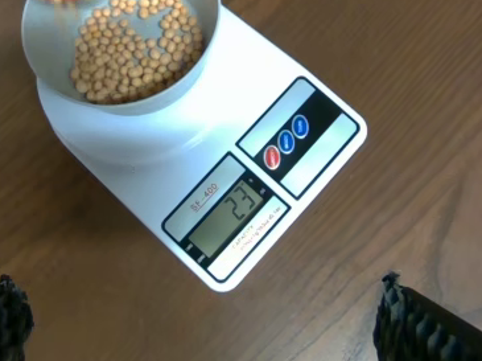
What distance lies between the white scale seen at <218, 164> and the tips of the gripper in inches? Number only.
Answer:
7.6
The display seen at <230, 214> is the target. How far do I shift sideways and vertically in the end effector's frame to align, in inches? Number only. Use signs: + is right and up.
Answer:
0.6, -3.3
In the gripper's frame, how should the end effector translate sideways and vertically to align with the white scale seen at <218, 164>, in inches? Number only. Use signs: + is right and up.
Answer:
0.3, -2.3
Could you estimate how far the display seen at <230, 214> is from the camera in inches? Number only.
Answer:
11.0
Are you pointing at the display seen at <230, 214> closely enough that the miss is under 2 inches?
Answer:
no
